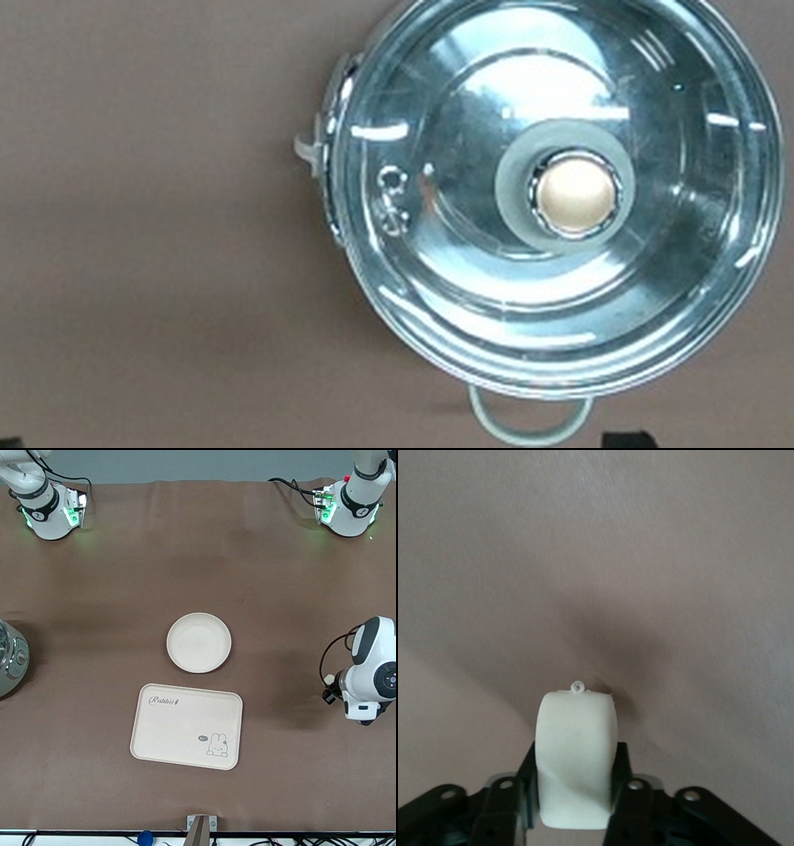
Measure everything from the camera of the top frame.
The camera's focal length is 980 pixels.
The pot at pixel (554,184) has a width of 24.8cm.
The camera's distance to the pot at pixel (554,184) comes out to 47.2cm.
